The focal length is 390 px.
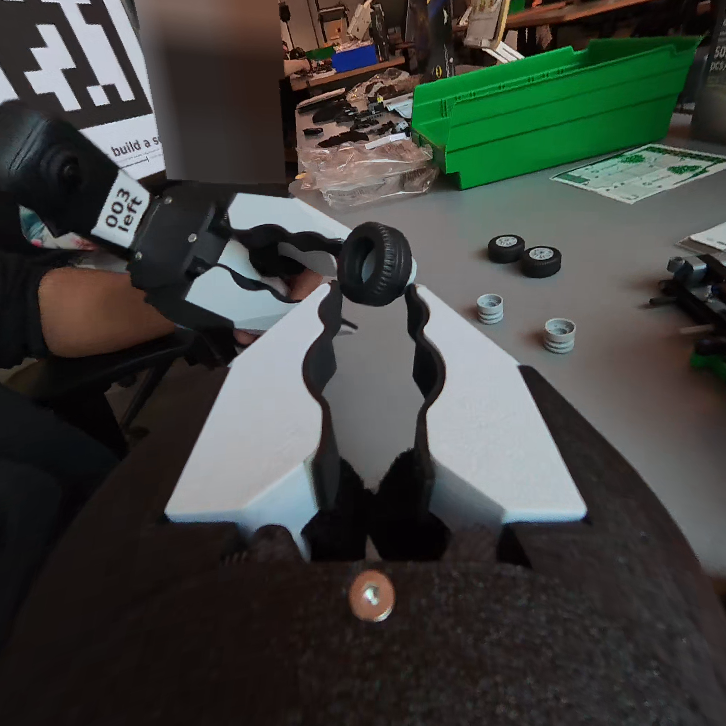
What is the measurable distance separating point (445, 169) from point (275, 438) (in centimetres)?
46.0

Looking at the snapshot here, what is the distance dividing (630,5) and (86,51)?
137.56 inches

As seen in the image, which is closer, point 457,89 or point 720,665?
point 720,665

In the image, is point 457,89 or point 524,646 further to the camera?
point 457,89

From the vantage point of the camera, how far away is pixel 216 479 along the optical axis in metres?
0.07

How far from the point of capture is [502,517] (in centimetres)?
6.4

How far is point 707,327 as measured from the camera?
21.3cm

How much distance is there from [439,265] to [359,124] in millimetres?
866

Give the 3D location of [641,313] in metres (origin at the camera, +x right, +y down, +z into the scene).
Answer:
(0.184, -0.034, 0.244)

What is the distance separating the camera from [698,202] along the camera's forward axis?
322 millimetres

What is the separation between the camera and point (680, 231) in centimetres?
29.9

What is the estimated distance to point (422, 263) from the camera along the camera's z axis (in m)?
0.35

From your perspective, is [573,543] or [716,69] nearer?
[573,543]

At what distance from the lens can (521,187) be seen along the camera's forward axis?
433 mm

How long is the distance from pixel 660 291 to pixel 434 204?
274 mm

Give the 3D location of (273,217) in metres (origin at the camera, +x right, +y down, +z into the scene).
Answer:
(-0.048, -0.081, 0.208)

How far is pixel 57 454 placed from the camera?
0.971 feet
